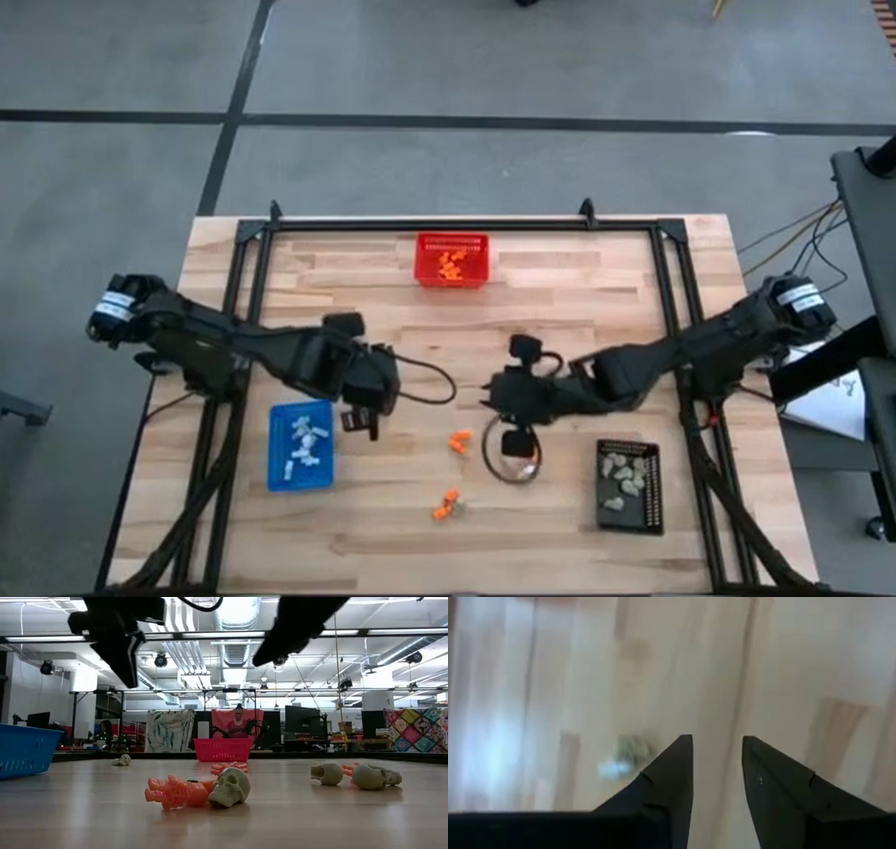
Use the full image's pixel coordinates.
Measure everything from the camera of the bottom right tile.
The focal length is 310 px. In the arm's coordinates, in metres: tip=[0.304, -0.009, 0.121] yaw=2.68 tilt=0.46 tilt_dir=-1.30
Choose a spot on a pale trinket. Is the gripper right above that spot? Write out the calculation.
Pale trinket: pixel (624, 755)
Going straight down, the gripper lands at: (758, 718)
Gap right in the picture ≈ -0.110 m
Gap up in the picture ≈ -0.033 m
Picture right, in the arm's axes = (cos(yaw), sin(yaw)) = (cos(2.68), sin(2.68)) = (-0.895, 0.445)
Picture up, in the arm's axes = (-sin(yaw), cos(yaw)) = (-0.445, -0.895)
Move = gap right × picture right + gap up × picture up = -0.110 × (-0.895, 0.445) + (-0.033) × (-0.445, -0.895) = (0.113, -0.019) m
New position = tip + move = (0.304, -0.009) + (0.113, -0.019) = (0.417, -0.028) m
Length of the move = √(0.113² + (-0.019)²) = 0.115 m
Lined up (within 0.02 m)? 0.115 ≥ 0.02, so no
